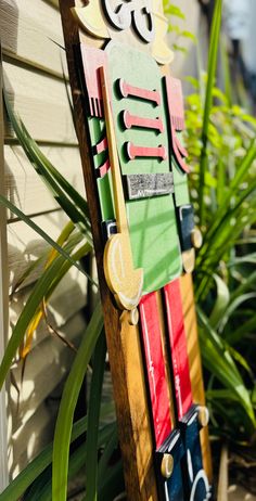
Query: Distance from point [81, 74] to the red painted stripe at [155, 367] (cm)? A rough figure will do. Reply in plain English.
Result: Around 51 cm.
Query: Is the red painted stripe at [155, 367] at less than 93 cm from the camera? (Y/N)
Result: N
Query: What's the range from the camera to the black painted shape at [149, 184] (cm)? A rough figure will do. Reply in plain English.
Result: 170 cm, roughly.
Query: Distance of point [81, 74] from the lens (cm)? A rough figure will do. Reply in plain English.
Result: Roughly 151 cm.
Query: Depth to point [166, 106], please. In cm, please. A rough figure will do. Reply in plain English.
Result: Depth: 183 cm.
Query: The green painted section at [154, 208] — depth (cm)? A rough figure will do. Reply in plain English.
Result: Close to 173 cm.
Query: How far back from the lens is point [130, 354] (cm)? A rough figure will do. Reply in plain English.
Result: I'd estimate 157 cm.
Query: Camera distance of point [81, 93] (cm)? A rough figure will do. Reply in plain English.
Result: Close to 152 cm.
